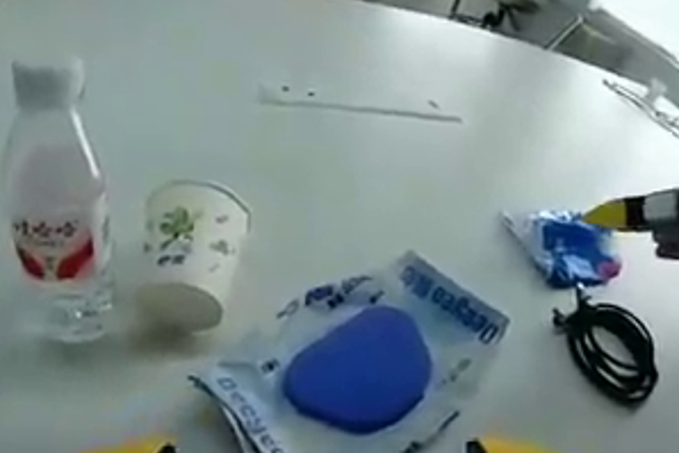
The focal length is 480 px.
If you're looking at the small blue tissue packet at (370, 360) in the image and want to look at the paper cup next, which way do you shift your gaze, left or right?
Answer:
left
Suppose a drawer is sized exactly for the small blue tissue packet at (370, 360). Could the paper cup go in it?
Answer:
yes
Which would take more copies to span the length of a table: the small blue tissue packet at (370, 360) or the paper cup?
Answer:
the paper cup
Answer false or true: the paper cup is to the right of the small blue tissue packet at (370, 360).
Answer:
false
